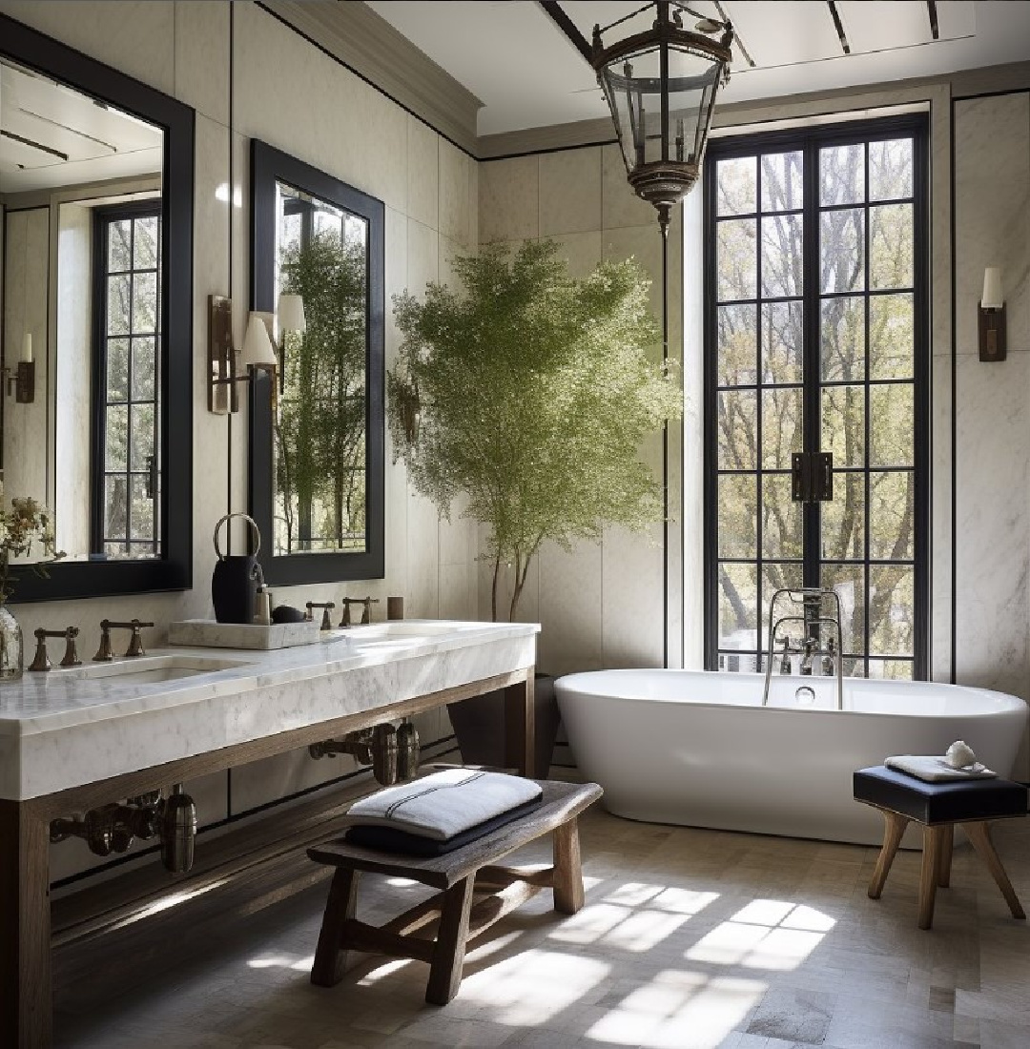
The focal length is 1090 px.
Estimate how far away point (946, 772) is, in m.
3.256
